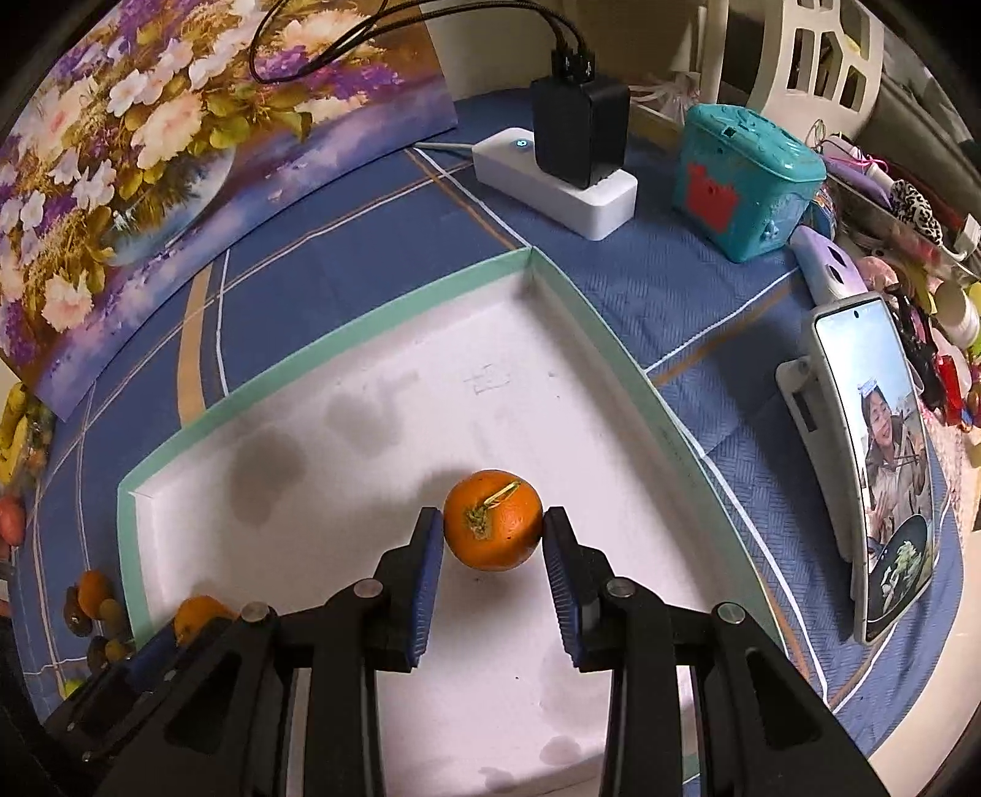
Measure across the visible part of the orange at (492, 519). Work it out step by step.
Real size ≈ 3.2 cm
Endpoints: (492, 470), (492, 570)
Size in the image = 570 - 470 = 100 px
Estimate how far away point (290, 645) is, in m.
0.06
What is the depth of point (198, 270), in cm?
26.1
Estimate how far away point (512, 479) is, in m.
0.12
